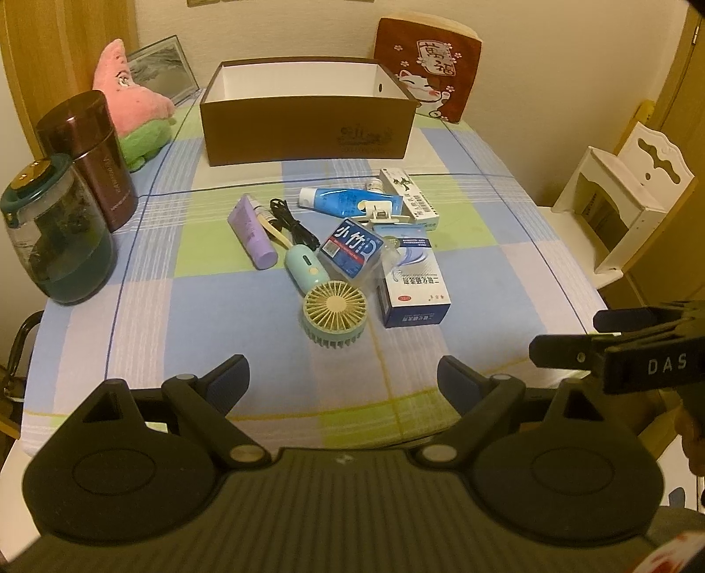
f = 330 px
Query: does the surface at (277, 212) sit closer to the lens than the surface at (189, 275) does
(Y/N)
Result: N
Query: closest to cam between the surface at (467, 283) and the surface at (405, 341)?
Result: surface at (405, 341)
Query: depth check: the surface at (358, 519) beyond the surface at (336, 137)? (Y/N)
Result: N
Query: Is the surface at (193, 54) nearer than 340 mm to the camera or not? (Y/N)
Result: N
